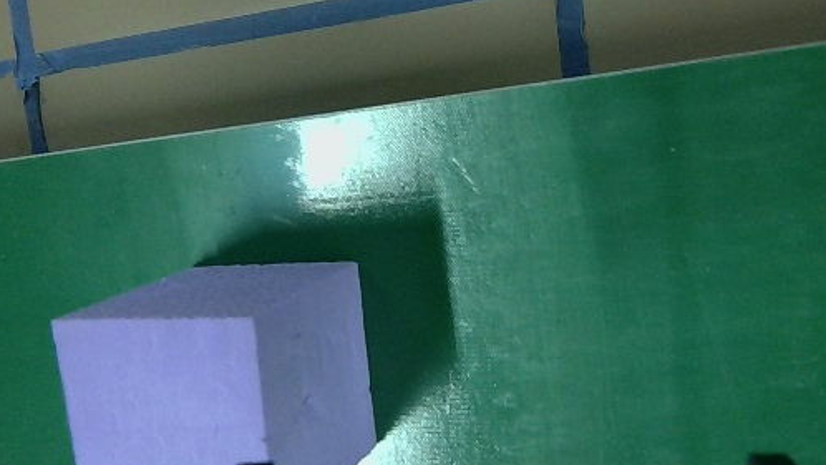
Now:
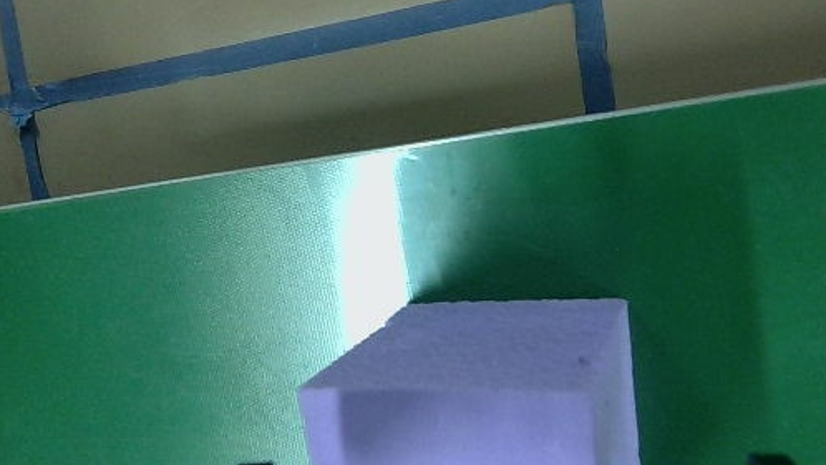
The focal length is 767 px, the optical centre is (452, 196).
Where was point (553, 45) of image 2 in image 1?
[535, 23]
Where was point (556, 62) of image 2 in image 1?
[536, 38]
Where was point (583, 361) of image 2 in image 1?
moved
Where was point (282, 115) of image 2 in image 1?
[280, 85]
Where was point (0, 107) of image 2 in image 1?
[6, 72]
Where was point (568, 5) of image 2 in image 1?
out of view
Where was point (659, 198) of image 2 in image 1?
[627, 152]
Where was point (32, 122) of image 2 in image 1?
[36, 86]
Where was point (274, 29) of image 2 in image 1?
[274, 3]
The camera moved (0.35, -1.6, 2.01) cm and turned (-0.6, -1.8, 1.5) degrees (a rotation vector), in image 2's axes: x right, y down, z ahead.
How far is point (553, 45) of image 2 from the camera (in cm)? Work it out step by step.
Same point in image 1: (535, 23)
Lens distortion: small
Corrected for the turn = (535, 23) rotated by (0.6, 1.8, -1.5) degrees = (555, 11)
Shift in y = 11 − 45 = -34 px
Pixels from centre = 11 − 196 = -185 px
Depth = (focal length × move down − pixels from centre × move ahead) / shift = (767 × (-1.6) − (-185) × 2.01) / (-34) = (-1227.2 − (-371.85)) / (-34) = -855.35 / (-34) = 25.2 cm
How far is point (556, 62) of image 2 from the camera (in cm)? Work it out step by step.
Same point in image 1: (536, 38)
Lens distortion: small
Corrected for the turn = (536, 38) rotated by (0.6, 1.8, -1.5) degrees = (556, 27)
Shift in y = 27 − 62 = -35 px
Pixels from centre = 27 − 196 = -169 px
Depth = (focal length × move down − pixels from centre × move ahead) / shift = (767 × (-1.6) − (-169) × 2.01) / (-35) = (-1227.2 − (-339.69)) / (-35) = -887.51 / (-35) = 25.4 cm
